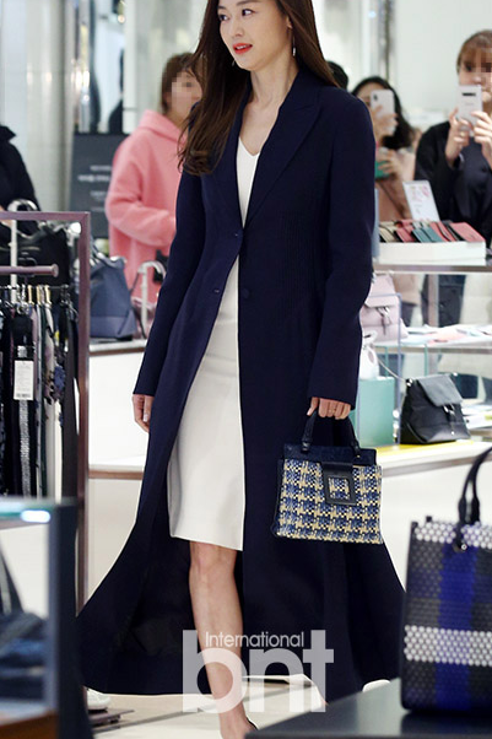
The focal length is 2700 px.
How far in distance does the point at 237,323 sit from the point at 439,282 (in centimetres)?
252

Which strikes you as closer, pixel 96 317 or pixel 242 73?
pixel 242 73

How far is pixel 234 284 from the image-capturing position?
223 inches

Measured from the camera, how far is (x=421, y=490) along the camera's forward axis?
769 cm

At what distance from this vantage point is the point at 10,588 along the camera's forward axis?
2788 millimetres

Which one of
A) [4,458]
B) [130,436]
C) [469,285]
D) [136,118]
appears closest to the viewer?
[4,458]

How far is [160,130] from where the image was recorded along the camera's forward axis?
1169 centimetres

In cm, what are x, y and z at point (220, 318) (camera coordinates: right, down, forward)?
(-5, -11, 569)

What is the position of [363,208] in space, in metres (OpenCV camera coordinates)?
(0.24, -0.33, 5.56)

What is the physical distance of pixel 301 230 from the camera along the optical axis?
563 cm

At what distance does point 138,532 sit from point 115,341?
4656 millimetres

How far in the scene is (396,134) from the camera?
1197 centimetres

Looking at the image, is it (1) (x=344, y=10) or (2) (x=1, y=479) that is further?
(1) (x=344, y=10)

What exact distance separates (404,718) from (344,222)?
204cm

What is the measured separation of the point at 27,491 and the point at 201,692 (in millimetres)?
889

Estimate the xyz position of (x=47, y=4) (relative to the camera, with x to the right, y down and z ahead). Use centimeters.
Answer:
(-115, -211, 1558)

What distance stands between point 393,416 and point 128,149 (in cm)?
400

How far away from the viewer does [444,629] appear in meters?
3.59

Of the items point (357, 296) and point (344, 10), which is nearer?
point (357, 296)

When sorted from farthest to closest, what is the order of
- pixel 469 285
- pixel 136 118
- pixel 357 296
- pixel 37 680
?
pixel 136 118 > pixel 469 285 > pixel 357 296 > pixel 37 680

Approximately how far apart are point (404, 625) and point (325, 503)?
73.4 inches

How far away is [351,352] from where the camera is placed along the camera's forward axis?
18.1 feet

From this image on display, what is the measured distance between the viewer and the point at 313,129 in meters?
5.65
